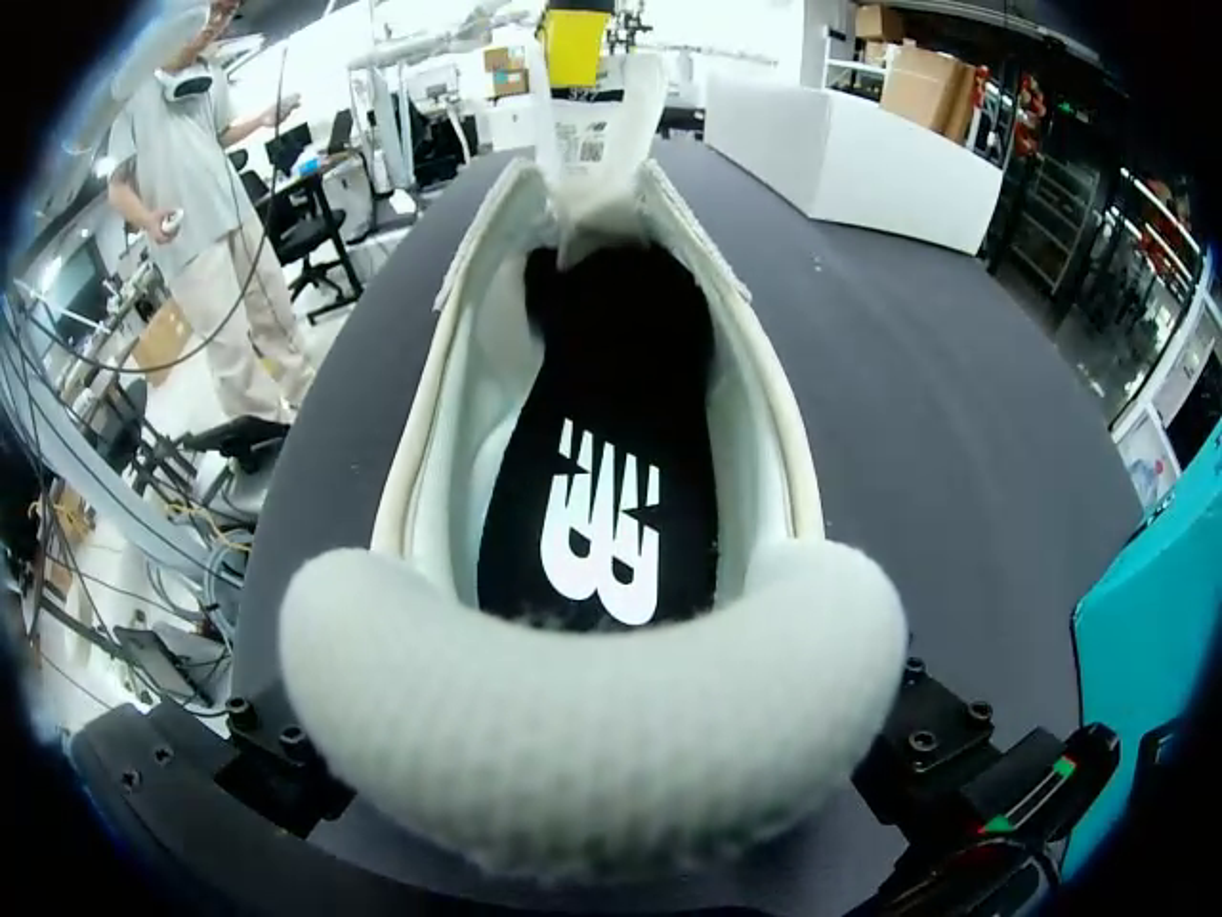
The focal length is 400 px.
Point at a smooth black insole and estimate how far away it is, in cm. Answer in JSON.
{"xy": [600, 526], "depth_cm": 10.0}
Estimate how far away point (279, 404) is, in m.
1.001
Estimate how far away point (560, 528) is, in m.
0.099
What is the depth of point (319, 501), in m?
0.148
